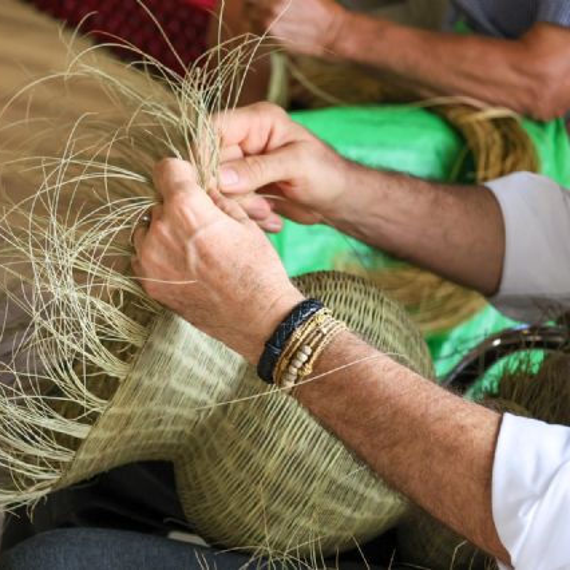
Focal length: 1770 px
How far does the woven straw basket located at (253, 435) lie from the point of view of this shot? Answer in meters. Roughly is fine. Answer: 1.18 meters, roughly.
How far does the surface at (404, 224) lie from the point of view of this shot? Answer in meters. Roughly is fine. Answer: 1.41 meters, roughly.
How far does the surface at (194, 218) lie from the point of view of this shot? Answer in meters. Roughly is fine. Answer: 1.14 meters, roughly.
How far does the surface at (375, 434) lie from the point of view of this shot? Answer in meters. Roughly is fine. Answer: 1.10 meters, roughly.
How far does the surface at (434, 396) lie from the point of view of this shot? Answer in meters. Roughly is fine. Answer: 1.10 meters, roughly.
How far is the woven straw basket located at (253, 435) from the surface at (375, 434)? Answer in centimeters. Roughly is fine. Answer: Straight line: 10 centimeters.
